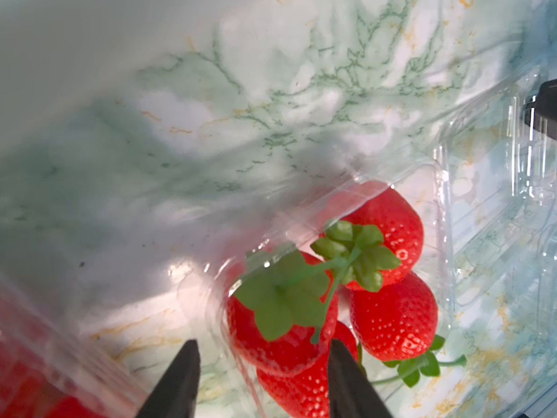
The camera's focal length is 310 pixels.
Prompt: Distance, please: fingertips to the strawberry seen at (397,314). Tell me briefly.
Response: Estimated at 71 mm.

